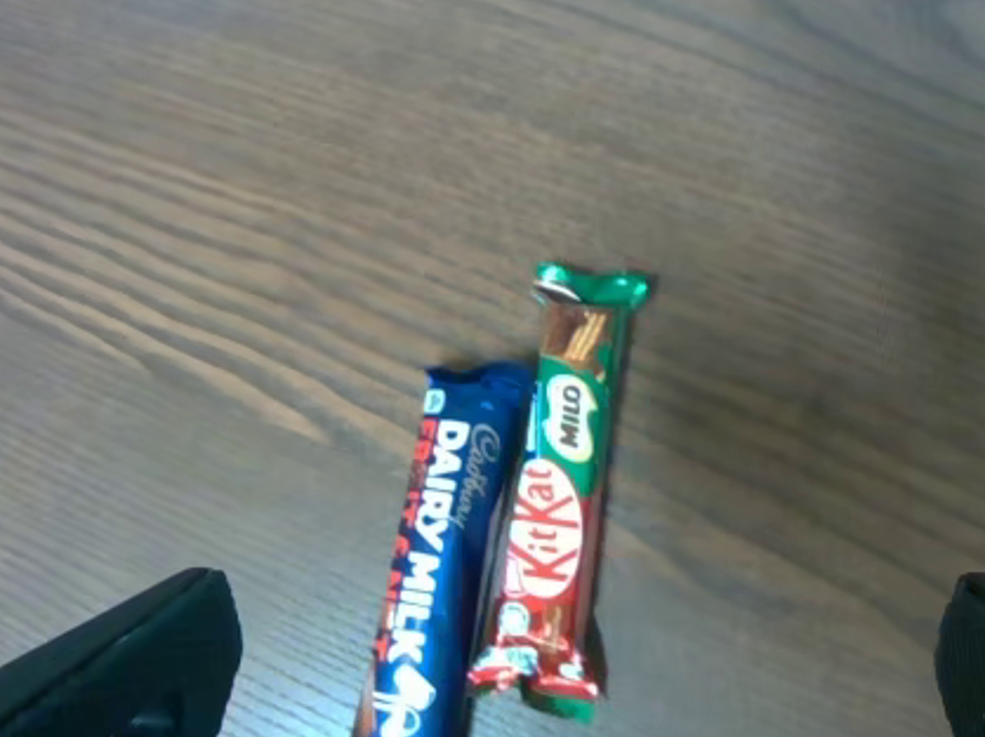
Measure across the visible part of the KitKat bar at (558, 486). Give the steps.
True size ≈ 13.8 cm
Edges: (531, 703), (585, 273)
Size in pixels = √((585 - 531)² + (703 - 273)²) = 433 px
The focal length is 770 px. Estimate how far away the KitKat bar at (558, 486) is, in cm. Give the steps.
Depth = focal length · true size / size in pixels = 770 · 13.8 / 433 = 24.5 cm
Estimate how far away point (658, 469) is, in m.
0.258
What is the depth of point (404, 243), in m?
0.291
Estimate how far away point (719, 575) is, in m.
0.247
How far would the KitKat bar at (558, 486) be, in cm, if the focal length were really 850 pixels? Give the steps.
Depth = focal length · true size / size in pixels = 850 · 13.8 / 433 = 27.1 cm
